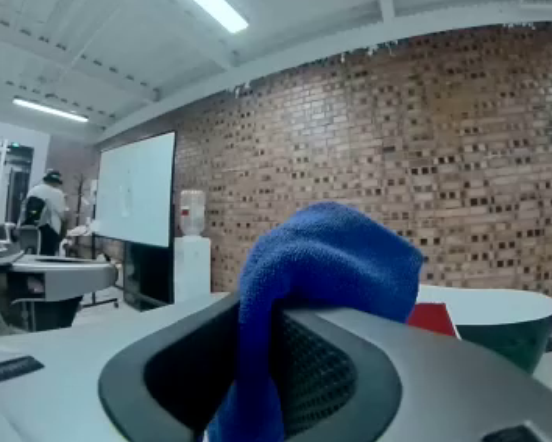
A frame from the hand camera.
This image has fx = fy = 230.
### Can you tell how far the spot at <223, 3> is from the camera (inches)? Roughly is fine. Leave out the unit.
55

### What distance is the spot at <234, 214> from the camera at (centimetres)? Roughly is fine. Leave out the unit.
267

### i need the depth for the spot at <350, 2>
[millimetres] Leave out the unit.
1843

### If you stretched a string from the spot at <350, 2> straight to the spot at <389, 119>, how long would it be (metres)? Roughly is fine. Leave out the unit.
1.44

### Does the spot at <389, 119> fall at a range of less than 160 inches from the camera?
yes

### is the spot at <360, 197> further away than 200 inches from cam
no

